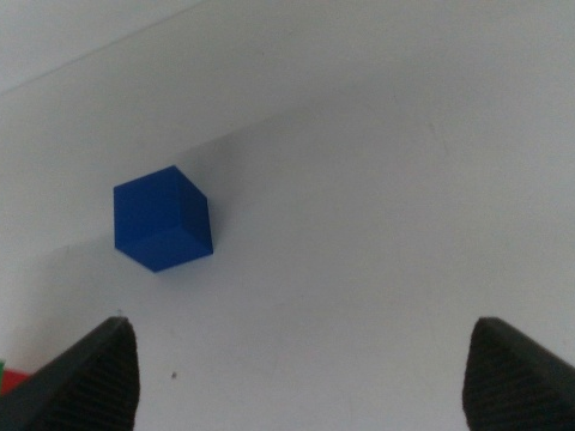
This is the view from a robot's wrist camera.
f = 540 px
Laterally, the blue cube lies away from the gripper tips by 8.2 cm to the left.
Along the gripper's pointing direction, the blue cube lies ahead of the fingertips by 24.4 cm.
